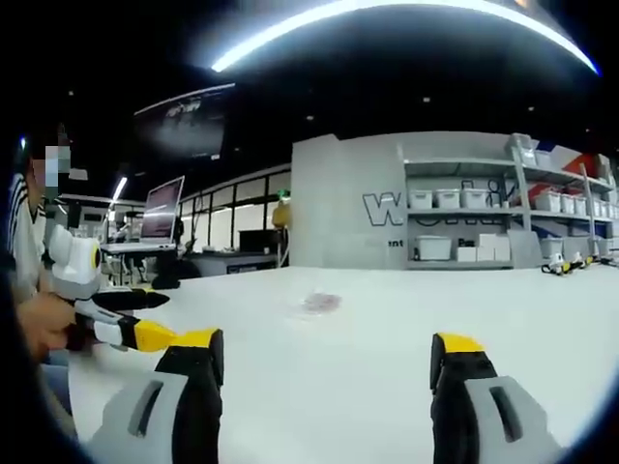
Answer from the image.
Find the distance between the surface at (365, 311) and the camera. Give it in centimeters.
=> About 38.6 cm
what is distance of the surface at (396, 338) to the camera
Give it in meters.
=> About 0.253 m
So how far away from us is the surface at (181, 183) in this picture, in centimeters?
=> About 57.6 cm
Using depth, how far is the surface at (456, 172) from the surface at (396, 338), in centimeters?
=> About 261.1 cm
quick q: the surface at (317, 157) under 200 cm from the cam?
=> No
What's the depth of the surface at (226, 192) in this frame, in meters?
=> About 4.411 m
